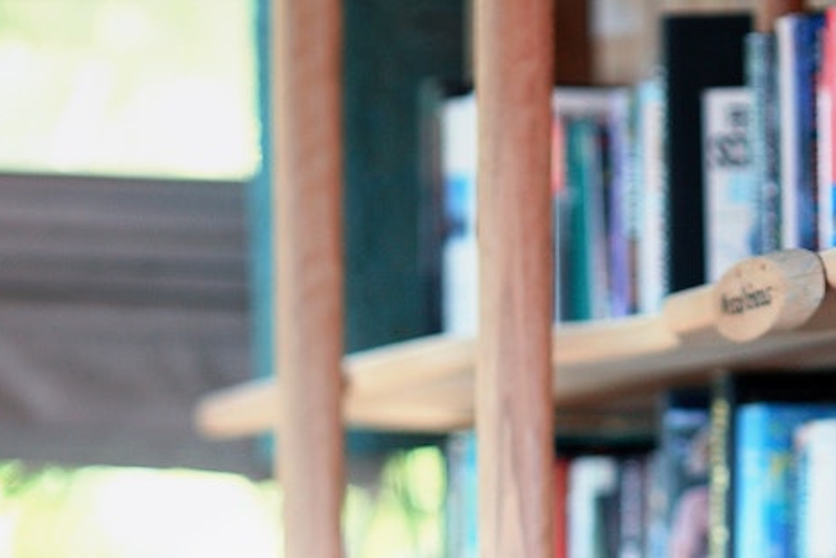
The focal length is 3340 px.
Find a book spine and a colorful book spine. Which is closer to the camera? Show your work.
Book spine: at (652, 199), depth ≈ 300.5 cm
Colorful book spine: at (797, 126), depth ≈ 267.2 cm
Compare the depths: 267.2 < 300.5
Answer: colorful book spine
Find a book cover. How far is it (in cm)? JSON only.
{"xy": [681, 109], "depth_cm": 290.7}
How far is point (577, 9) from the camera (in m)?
3.35
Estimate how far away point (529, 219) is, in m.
2.45
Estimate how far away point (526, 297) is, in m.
2.45
